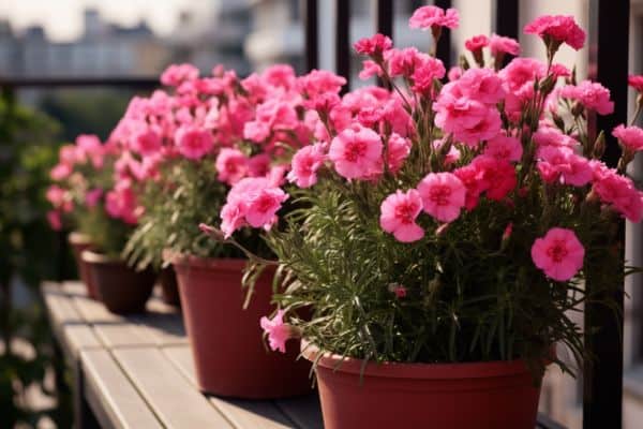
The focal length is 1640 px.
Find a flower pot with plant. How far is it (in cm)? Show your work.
Pixel: (193, 196)
Opposite edges: (187, 64), (238, 396)
Span in the image = sqrt((238 - 187)^2 + (396 - 64)^2) = 336 px
Physical span ≈ 36.2 cm
Distance = focal length * physical span / span in the image = 1640 * 36.2 / 336 = 176.7 cm
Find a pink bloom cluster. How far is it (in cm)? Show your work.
Pixel: (557, 30)
Opposite edges: (527, 24), (584, 37)
Span in the image = sqrt((584 - 527)^2 + (37 - 24)^2) = 58 px
Physical span ≈ 4.9 cm
Distance = focal length * physical span / span in the image = 1640 * 4.9 / 58 = 138.6 cm
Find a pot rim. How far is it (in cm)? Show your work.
Pixel: (413, 368)
Opposite edges: (301, 353), (528, 372)
Span in the image = sqrt((528 - 301)^2 + (372 - 353)^2) = 228 px
Physical span ≈ 18.7 cm
Distance = focal length * physical span / span in the image = 1640 * 18.7 / 228 = 134.5 cm
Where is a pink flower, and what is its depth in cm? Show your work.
Pixel: (465, 116)
Opposite edges: (437, 99), (495, 135)
Span in the image = sqrt((495 - 437)^2 + (135 - 99)^2) = 68 px
Physical span ≈ 5.5 cm
Distance = focal length * physical span / span in the image = 1640 * 5.5 / 68 = 132.6 cm
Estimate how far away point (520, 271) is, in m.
1.328
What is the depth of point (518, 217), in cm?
136.0
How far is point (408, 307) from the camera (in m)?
1.361
